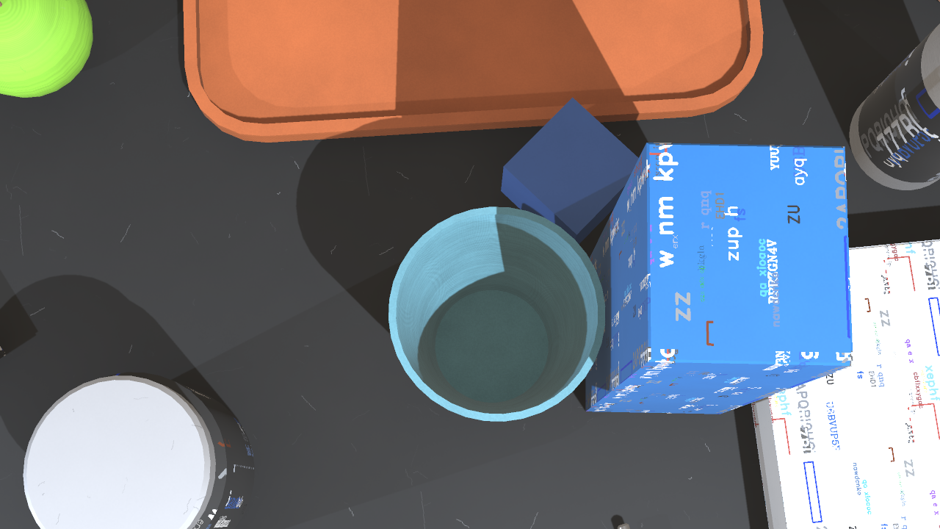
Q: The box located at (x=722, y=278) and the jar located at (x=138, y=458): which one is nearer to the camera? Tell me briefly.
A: The nearer one is the box.
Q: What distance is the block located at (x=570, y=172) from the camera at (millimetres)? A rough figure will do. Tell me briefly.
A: Around 577 millimeters.
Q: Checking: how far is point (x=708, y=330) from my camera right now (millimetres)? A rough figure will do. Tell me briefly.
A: Depth: 395 millimeters.
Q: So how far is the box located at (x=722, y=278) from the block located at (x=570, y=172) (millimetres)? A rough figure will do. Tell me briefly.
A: About 187 millimeters, straight-line.
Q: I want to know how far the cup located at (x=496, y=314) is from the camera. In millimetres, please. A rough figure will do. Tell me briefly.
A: Looks like 607 millimeters.
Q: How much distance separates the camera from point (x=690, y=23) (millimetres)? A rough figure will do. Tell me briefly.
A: 636 millimeters, roughly.
